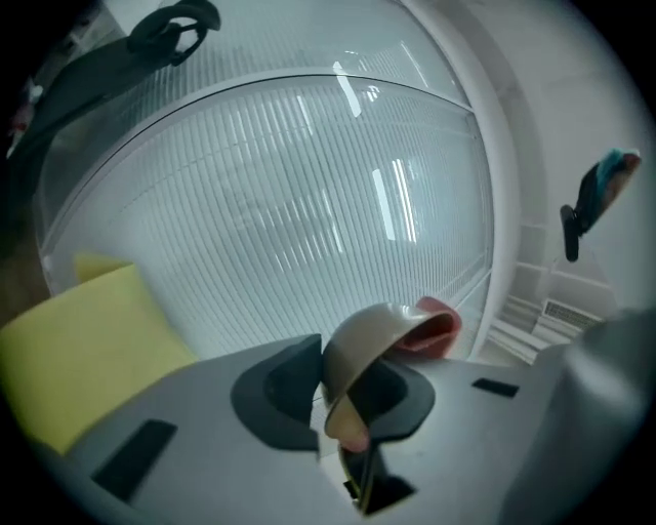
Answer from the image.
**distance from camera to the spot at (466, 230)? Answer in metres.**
Around 0.639 m.

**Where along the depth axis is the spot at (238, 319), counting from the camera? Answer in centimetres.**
Looks like 38.4 cm.

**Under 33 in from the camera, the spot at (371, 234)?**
Yep.

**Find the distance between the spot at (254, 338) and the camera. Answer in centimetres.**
Roughly 41.1 cm from the viewpoint.

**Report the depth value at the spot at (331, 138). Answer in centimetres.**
The camera is 35.4 cm from the spot at (331, 138).

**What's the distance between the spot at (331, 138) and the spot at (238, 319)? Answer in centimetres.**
About 56.0 cm apart.

